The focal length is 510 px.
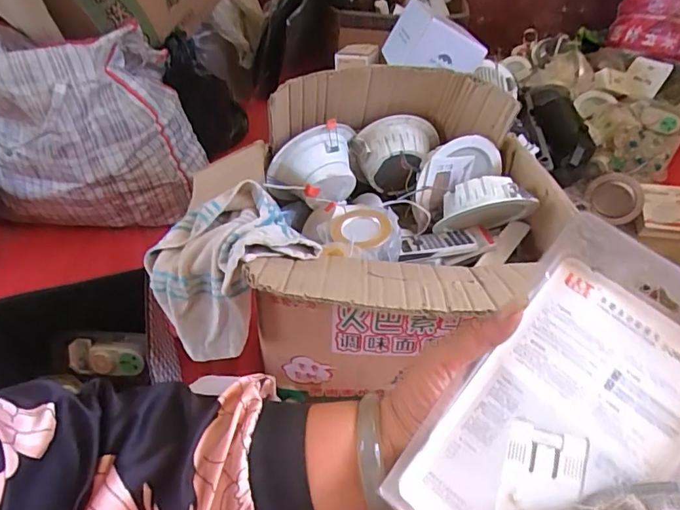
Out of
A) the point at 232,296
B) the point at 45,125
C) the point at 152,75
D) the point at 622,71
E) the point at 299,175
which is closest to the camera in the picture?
the point at 232,296

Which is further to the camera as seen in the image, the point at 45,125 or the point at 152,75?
the point at 152,75

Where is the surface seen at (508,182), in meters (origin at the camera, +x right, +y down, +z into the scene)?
(0.266, -0.114, 0.810)

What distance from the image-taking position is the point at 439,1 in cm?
162.8

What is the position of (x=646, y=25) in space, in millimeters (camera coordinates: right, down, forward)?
(935, -703, 1581)

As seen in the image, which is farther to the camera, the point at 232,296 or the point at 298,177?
the point at 298,177

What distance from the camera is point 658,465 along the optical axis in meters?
0.280

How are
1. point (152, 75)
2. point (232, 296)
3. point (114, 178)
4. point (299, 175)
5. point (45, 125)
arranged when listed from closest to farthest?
point (232, 296), point (299, 175), point (45, 125), point (114, 178), point (152, 75)

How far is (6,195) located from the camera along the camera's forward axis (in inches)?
48.41

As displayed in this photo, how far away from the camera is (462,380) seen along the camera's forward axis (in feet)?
0.956

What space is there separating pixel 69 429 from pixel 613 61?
5.433 feet

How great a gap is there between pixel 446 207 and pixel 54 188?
0.888 metres

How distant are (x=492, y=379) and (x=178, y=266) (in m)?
0.522

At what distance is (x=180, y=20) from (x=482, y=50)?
0.892 m

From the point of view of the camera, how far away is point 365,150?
3.109 feet

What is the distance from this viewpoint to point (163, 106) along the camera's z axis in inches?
47.84

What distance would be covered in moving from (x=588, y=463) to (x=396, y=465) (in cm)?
10.6

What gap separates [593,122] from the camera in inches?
54.86

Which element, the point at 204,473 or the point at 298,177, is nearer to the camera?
the point at 204,473

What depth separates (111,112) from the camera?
107.6 centimetres

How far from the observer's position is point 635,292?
0.303 m

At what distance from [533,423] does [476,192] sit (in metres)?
0.575

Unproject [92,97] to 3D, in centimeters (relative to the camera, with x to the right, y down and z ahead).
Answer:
(-51.9, -32.9, 103.5)
